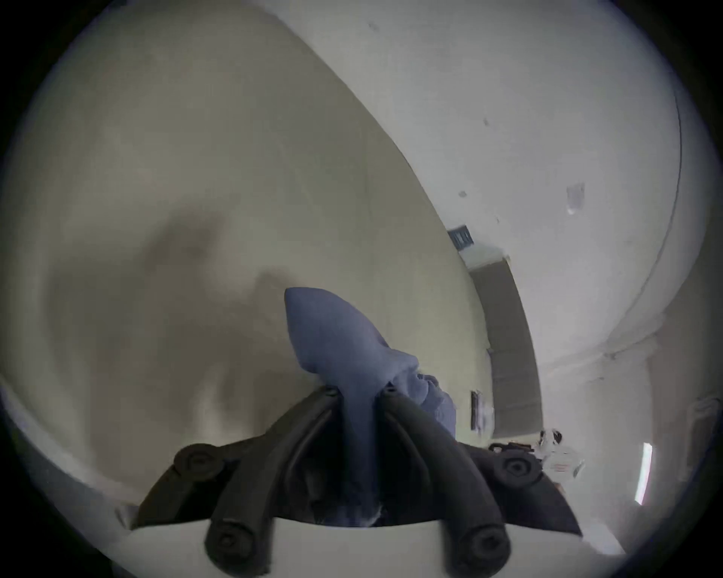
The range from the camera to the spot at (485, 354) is 968 millimetres.
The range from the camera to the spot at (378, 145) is 597 millimetres.
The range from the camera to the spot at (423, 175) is 1007 millimetres.
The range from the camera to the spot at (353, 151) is 394 millimetres.
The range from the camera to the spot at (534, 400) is 758 millimetres.
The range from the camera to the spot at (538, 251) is 1257 millimetres.
